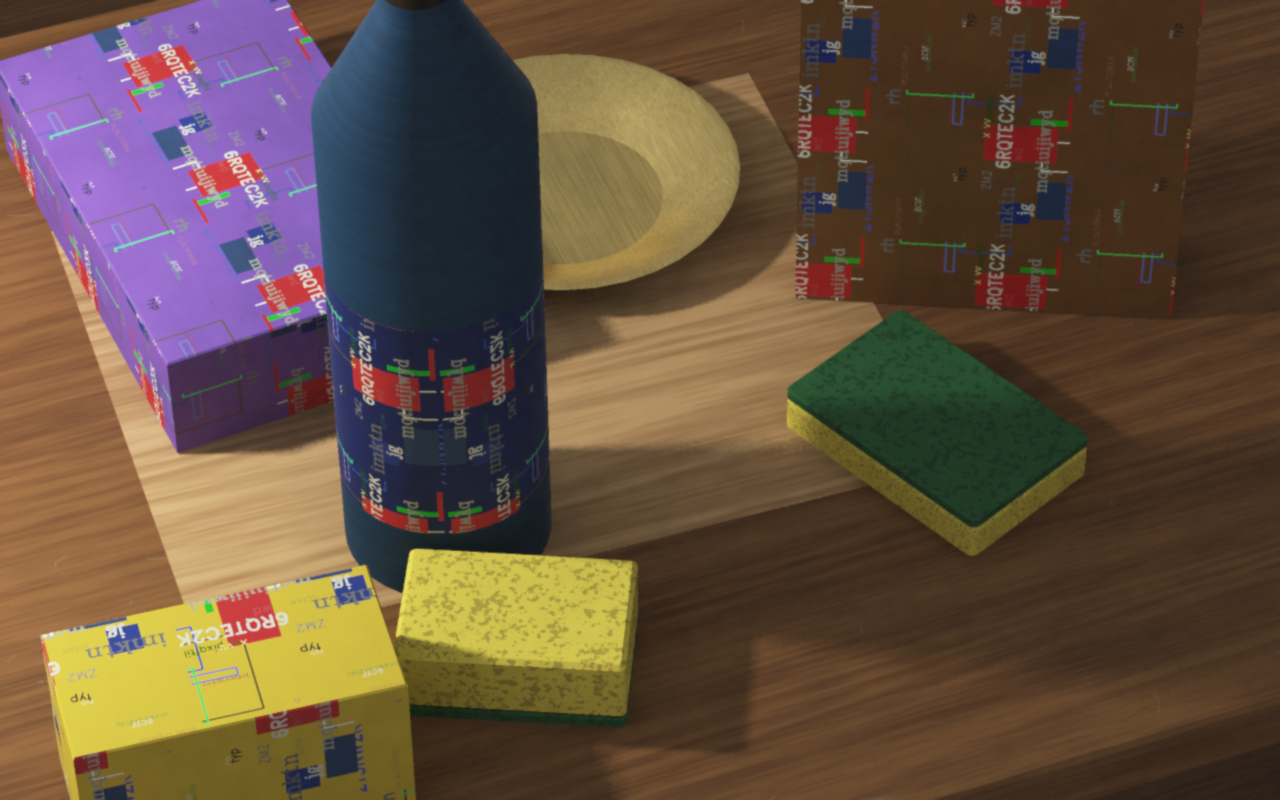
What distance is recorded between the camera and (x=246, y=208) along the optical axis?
1.94 m

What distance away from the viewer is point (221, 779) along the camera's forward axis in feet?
5.65

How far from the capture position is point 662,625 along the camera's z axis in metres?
1.84

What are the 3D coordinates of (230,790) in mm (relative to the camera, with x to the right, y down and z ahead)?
(-160, 153, 1728)

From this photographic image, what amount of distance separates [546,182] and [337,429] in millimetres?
246

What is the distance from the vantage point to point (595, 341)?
1.96 metres

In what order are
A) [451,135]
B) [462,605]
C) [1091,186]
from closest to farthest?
[451,135]
[462,605]
[1091,186]

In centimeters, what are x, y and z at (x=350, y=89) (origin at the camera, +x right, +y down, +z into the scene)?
(-11.0, -11.8, 168.8)

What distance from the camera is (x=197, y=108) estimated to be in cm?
199.0

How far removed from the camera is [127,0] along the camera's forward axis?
335.7 centimetres

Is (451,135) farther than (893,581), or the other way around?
(893,581)

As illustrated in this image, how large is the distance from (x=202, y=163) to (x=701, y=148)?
231mm

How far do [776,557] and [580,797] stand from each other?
6.07 inches

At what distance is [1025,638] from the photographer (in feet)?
6.01

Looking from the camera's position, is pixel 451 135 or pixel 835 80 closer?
pixel 451 135

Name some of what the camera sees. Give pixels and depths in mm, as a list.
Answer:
- sponge [518,637]: 1784 mm

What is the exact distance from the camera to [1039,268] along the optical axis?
1.95m

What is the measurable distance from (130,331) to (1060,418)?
404 millimetres
